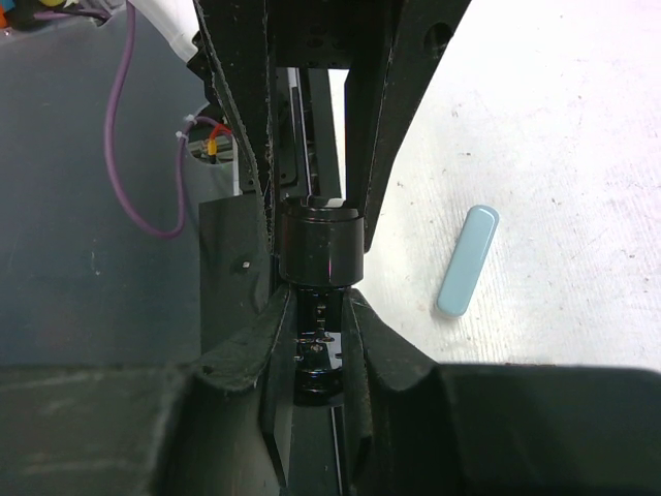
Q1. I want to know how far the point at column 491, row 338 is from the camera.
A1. 0.379m.

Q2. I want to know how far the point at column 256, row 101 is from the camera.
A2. 0.119m.

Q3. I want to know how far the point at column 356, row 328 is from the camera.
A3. 0.103m.

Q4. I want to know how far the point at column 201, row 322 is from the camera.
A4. 0.443m.

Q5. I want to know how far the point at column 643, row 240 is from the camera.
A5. 0.377m.

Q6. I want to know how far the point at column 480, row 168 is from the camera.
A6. 0.430m.

